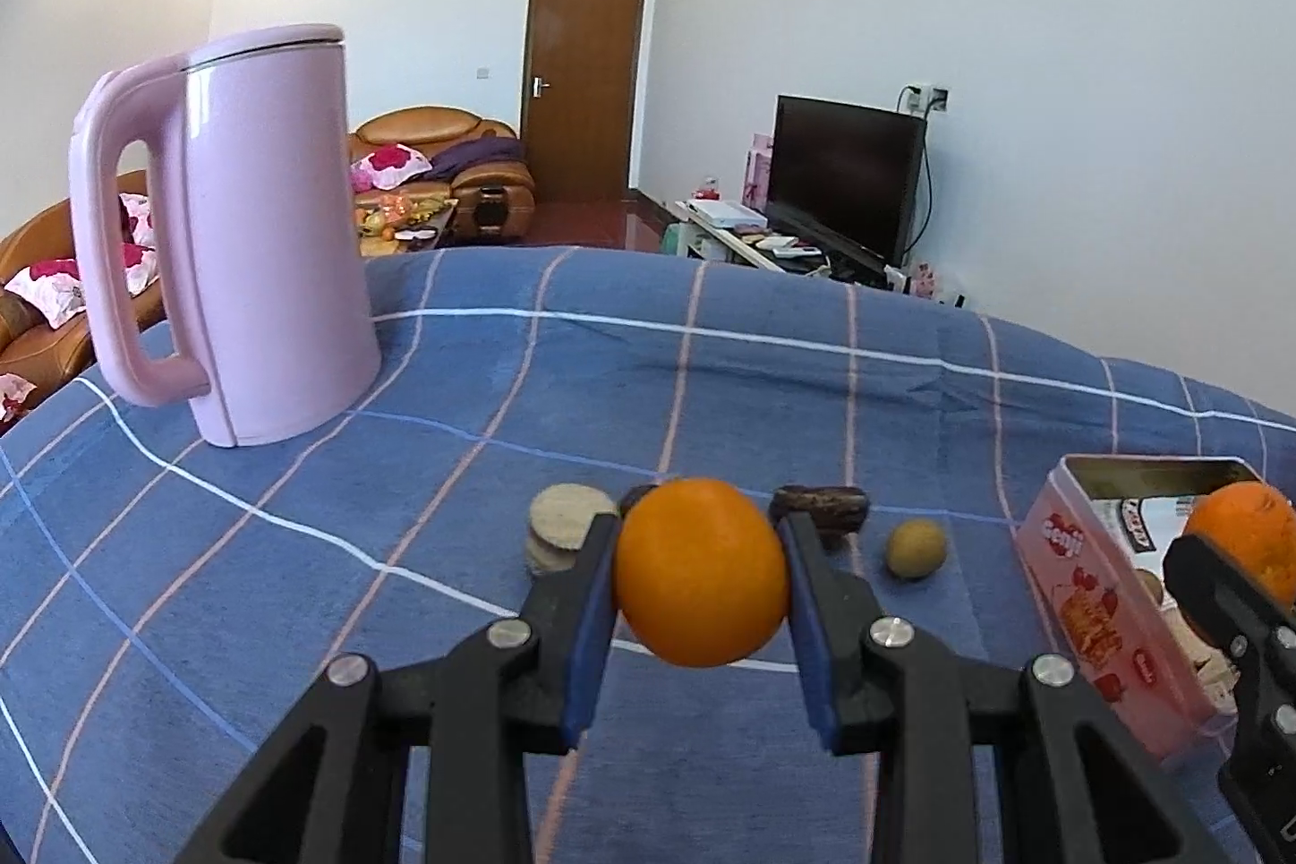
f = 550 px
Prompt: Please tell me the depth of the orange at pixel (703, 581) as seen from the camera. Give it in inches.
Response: 3.6 in

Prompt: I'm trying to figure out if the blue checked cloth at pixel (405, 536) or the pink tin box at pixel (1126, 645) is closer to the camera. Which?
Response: The pink tin box

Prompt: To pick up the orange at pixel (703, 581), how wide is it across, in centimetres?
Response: 3.3 cm

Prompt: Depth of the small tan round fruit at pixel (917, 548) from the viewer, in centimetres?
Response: 20.1 cm

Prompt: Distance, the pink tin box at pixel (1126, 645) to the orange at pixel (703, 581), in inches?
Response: 6.9 in

